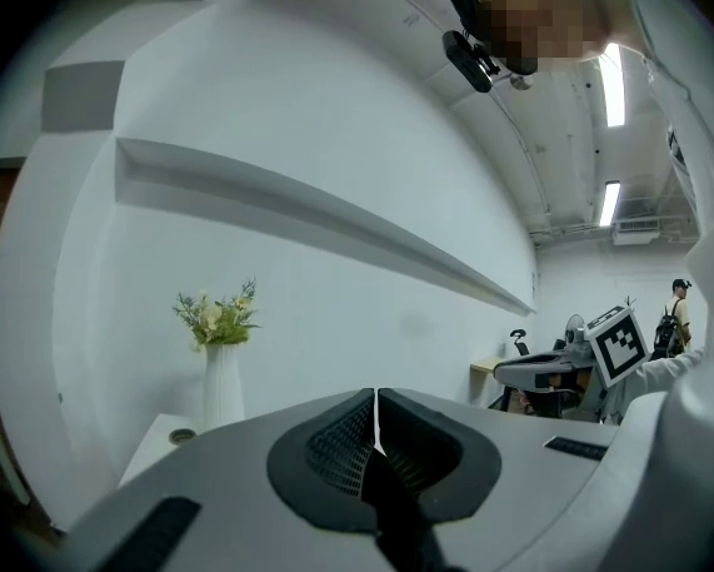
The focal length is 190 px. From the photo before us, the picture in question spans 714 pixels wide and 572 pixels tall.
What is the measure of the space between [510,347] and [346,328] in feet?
8.856

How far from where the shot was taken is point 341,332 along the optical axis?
78.6 cm

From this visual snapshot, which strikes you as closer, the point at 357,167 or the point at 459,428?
the point at 459,428

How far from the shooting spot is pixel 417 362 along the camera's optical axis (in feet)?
3.364

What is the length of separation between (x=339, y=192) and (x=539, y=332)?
4786 millimetres

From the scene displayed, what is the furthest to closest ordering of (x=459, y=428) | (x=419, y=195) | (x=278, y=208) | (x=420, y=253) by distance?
(x=420, y=253)
(x=419, y=195)
(x=278, y=208)
(x=459, y=428)

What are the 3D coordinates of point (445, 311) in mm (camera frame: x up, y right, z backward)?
(-168, 606, -1201)

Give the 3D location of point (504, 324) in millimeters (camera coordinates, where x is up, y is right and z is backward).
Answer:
(-471, 1848, -1945)

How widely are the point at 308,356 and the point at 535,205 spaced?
379.9cm

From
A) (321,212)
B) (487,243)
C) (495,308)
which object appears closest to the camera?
(321,212)

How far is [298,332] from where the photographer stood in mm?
689

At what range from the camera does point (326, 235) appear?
77.3 cm

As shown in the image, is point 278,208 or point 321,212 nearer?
point 278,208

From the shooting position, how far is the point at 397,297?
3.155 feet

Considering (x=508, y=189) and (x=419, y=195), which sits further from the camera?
(x=508, y=189)

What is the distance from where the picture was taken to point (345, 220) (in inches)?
31.76

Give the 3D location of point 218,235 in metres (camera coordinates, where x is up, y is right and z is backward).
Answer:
(0.172, -0.468, -0.562)

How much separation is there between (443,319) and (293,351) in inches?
38.11

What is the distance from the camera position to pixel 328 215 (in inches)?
30.52

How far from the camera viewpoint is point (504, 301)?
1952 millimetres

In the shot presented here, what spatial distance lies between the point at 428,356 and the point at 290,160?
1.200 m

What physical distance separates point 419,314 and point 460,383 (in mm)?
849

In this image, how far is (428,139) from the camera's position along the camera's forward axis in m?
1.010
